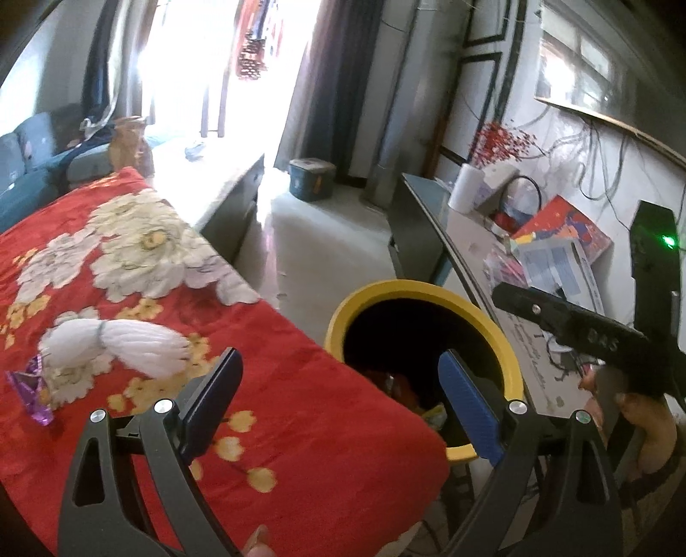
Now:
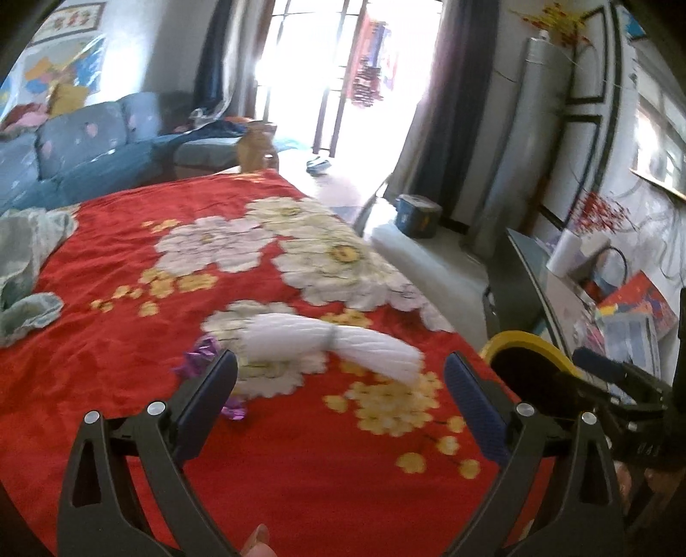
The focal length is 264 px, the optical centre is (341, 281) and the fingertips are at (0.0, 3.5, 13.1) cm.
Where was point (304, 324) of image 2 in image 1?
[79, 326]
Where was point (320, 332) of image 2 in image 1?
[89, 332]
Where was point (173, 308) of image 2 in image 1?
[23, 335]
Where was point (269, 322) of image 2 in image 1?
[61, 331]
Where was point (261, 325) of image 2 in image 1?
[55, 334]
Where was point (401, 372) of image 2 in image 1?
[145, 365]
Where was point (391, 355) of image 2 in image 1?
[133, 347]
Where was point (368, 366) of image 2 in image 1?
[122, 360]
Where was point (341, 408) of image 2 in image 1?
[120, 407]
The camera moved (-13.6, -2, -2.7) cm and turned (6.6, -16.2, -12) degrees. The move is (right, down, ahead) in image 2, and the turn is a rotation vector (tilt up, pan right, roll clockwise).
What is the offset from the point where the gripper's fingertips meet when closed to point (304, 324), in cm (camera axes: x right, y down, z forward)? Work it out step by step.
Same point in image 1: (79, 326)
Lens distortion: too large to triangulate
Estimated depth ≈ 20.0 cm
Right of the camera = (x − centre x) × depth ÷ focal length = (304 − 341) × 20.0 ÷ 264 = -2.8 cm
Down from the camera = (y − centre y) × depth ÷ focal length = (324 − 281) × 20.0 ÷ 264 = 3.3 cm
From the fingertips = (right, down, depth) − fingertips = (-2.8, 3.3, 20.0) − (0.0, 3.5, 13.1) = (-2.8, -0.2, 6.9) cm
Would the fingertips close on that exact spot? no
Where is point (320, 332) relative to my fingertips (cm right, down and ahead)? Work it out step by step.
Same point in image 1: (89, 332)
Lens distortion: too large to triangulate
Estimated depth ≈ 19.9 cm
Right of the camera = (x − centre x) × depth ÷ focal length = (320 − 341) × 19.9 ÷ 264 = -1.6 cm
Down from the camera = (y − centre y) × depth ÷ focal length = (332 − 281) × 19.9 ÷ 264 = 3.8 cm
From the fingertips = (right, down, depth) − fingertips = (-1.6, 3.8, 19.9) − (0.0, 3.5, 13.1) = (-1.6, 0.3, 6.8) cm
Would the fingertips close on that exact spot? no
